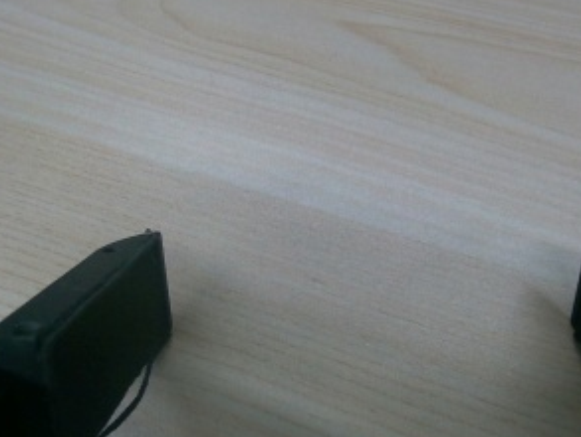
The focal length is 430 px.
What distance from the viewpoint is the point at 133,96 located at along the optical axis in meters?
0.137

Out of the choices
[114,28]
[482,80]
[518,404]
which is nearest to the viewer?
[518,404]

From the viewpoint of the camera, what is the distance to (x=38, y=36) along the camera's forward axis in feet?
0.501

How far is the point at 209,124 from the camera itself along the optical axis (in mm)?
130

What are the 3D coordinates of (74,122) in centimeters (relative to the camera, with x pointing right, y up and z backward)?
(-6.4, 2.9, -13.4)

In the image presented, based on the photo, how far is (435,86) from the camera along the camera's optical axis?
130 mm

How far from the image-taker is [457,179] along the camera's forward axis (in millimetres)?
114

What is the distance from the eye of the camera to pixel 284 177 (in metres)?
0.119

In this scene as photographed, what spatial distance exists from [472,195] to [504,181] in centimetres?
1.0

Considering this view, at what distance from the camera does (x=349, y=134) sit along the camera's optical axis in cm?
12.4

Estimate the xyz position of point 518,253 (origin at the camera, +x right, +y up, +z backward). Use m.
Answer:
(0.058, -0.009, -0.103)

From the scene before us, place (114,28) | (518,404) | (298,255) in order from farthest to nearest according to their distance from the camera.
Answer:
1. (114,28)
2. (298,255)
3. (518,404)

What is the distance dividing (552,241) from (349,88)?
2.85 inches

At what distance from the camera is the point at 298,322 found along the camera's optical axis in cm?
10.1

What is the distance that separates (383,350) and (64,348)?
0.065m

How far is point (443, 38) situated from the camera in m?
0.139

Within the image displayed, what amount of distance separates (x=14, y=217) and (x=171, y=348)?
0.058 meters

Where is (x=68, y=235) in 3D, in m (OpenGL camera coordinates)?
(-0.057, -0.004, -0.116)

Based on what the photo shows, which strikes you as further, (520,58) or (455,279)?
(520,58)

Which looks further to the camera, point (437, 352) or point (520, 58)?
point (520, 58)

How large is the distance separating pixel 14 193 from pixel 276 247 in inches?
2.91

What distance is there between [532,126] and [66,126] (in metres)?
0.138

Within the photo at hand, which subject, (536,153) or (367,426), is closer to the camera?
(367,426)
